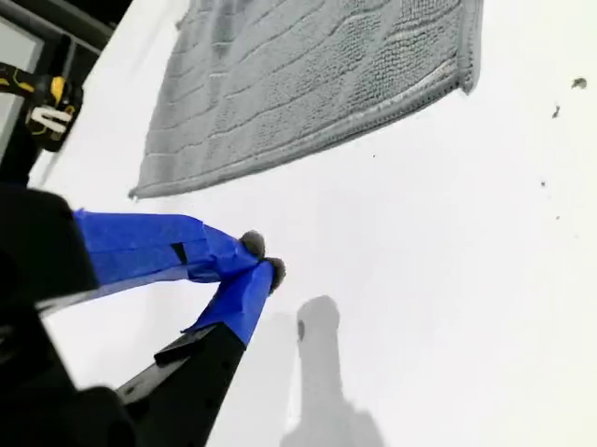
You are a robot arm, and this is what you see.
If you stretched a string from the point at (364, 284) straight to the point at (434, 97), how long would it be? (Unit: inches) 3 in.
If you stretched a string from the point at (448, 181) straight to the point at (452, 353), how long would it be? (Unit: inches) 2 in.
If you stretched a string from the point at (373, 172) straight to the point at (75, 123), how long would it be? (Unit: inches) 20 in.
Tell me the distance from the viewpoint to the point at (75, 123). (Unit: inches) 22 in.
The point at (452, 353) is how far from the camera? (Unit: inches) 5 in.
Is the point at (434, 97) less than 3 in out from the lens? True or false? False.
